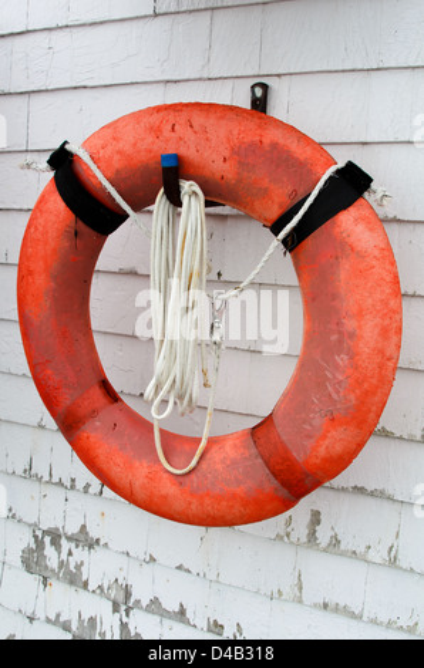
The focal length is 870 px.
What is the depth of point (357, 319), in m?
1.398
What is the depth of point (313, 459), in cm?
143.7
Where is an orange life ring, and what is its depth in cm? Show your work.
Location: (330, 320)
Opposite edges: (160, 107), (271, 516)
Span in pixels = √((271 - 160)² + (516 - 107)²) = 424 px
Actual span ≈ 71.4 cm
Distance = focal length × actual span / span in pixels = 870 × 71.4 / 424 = 146.5 cm
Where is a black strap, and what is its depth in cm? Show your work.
Location: (325, 203)
Opposite edges: (282, 240), (364, 172)
Span in pixels = √((364 - 282)² + (240 - 172)²) = 107 px
Actual span ≈ 17.4 cm
Distance = focal length × actual span / span in pixels = 870 × 17.4 / 107 = 141.5 cm
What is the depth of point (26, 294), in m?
1.583
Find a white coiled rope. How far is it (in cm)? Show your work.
Location: (184, 297)
Opposite edges: (181, 181), (189, 471)
Span in pixels = √((189 - 181)² + (471 - 181)²) = 290 px
Actual span ≈ 49.1 cm
Distance = focal length × actual span / span in pixels = 870 × 49.1 / 290 = 147.3 cm
